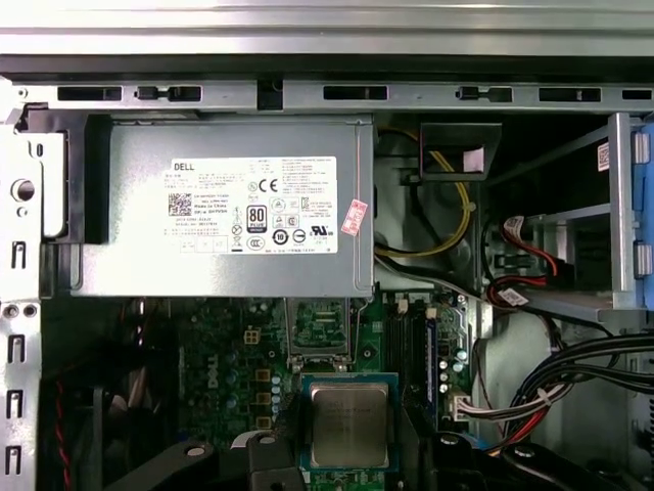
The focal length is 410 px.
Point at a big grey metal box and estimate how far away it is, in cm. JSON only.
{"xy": [230, 207], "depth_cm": 17.9}
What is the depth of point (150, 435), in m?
0.23
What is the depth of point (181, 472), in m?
0.09
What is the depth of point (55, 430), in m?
0.17
